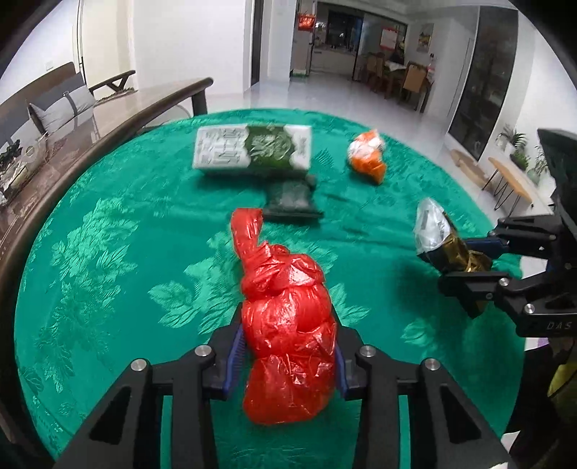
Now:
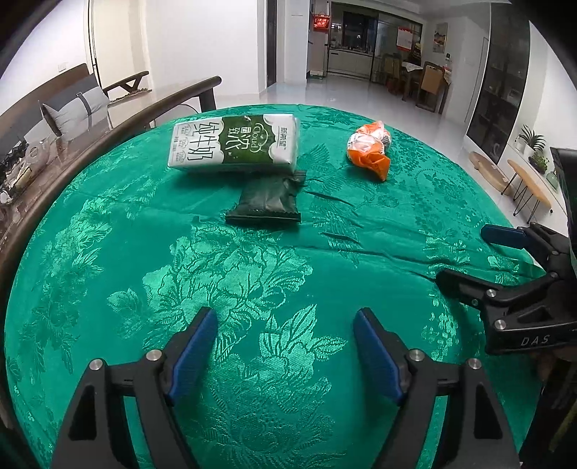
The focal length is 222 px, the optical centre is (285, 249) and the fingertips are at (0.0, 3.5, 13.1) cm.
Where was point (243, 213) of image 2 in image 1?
[275, 211]
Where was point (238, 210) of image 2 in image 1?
[270, 209]
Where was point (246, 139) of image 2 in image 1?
[270, 147]
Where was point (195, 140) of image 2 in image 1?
[221, 144]
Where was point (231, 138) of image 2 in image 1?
[256, 145]
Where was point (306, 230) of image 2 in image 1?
[326, 225]
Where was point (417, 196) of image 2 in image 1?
[409, 196]
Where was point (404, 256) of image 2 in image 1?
[405, 246]
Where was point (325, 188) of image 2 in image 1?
[335, 190]
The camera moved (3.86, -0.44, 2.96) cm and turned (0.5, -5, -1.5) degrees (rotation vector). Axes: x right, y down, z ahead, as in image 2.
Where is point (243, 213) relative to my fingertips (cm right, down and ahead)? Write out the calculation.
Match in image 1: (275, 211)
Lens distortion: small
Corrected for the turn = (275, 211) rotated by (-0.5, 5, 1.5) degrees = (295, 213)
Parallax in x = 295 − 243 = 52 px
Pixels from centre = 295 − 285 = 10 px
Depth = (focal length × move right − pixels from centre × move ahead) ÷ parallax = (222 × 3.86 − 10 × 2.96) ÷ 52 = (856.92 − 29.6) ÷ 52 = 827.32 ÷ 52 = 15.9 cm
Right of the camera ≈ -3.1 cm
Down from the camera ≈ -2.7 cm
From the fingertips = (right, down, depth) − fingertips = (-3.1, -2.7, 15.9) − (0.0, 3.5, 13.1) = (-3.1, -6.2, 2.8) cm
If I closed now, would that point be between the fingertips? no
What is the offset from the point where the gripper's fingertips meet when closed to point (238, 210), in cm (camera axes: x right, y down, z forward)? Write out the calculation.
Match in image 1: (270, 209)
Lens distortion: small
Corrected for the turn = (270, 209) rotated by (-0.5, 5, 1.5) degrees = (290, 211)
Parallax in x = 290 − 238 = 52 px
Pixels from centre = 290 − 285 = 5 px
Depth = (focal length × move right − pixels from centre × move ahead) ÷ parallax = (222 × 3.86 − 5 × 2.96) ÷ 52 = (856.92 − 14.8) ÷ 52 = 842.12 ÷ 52 = 16.2 cm
Right of the camera = (x − centre x) × depth ÷ focal length = (238 − 285) × 16.2 ÷ 222 = -3.4 cm
Down from the camera = (y − centre y) × depth ÷ focal length = (210 − 249) × 16.2 ÷ 222 = -2.8 cm
From the fingertips = (right, down, depth) − fingertips = (-3.4, -2.8, 16.2) − (0.0, 3.5, 13.1) = (-3.4, -6.3, 3.1) cm
If I closed now, would that point be between the fingertips? no
